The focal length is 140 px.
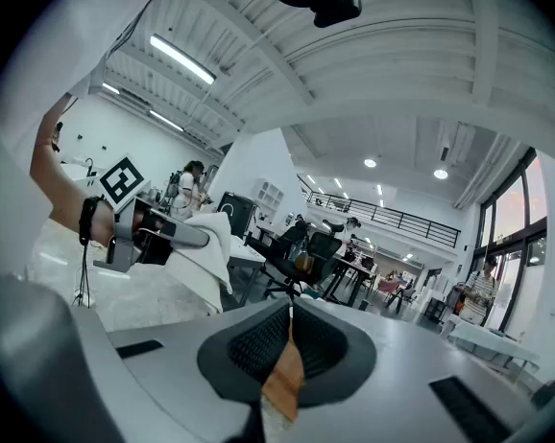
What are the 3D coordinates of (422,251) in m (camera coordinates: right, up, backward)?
(6.234, -1.291, -4.468)

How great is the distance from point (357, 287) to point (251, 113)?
12.690 ft

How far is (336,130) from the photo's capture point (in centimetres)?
553.0

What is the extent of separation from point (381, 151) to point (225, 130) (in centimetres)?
620.5

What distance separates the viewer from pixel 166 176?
4.410 metres

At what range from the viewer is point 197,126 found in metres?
3.732

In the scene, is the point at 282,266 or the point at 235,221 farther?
the point at 235,221

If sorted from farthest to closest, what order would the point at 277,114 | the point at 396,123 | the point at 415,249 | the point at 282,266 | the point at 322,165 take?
the point at 322,165, the point at 415,249, the point at 396,123, the point at 277,114, the point at 282,266

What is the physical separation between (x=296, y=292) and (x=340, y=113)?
2.425 metres

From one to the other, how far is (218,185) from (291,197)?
9.611 feet

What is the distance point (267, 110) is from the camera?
7.720 feet

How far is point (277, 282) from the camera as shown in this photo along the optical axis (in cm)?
201.4

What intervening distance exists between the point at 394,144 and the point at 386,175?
1.692 metres

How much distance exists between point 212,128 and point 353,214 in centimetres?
686.5

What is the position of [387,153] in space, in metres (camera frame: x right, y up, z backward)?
(4.747, 3.045, -5.011)

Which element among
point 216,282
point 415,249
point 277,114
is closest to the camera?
point 216,282

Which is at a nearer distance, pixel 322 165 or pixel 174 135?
pixel 174 135

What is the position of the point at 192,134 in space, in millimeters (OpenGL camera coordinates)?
(-3162, 3173, -4565)

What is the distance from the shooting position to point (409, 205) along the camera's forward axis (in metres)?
5.146

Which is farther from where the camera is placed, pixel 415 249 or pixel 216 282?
pixel 415 249

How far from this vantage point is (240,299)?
1.518m

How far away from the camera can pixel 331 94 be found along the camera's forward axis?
1.416 m

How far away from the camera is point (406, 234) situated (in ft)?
15.528
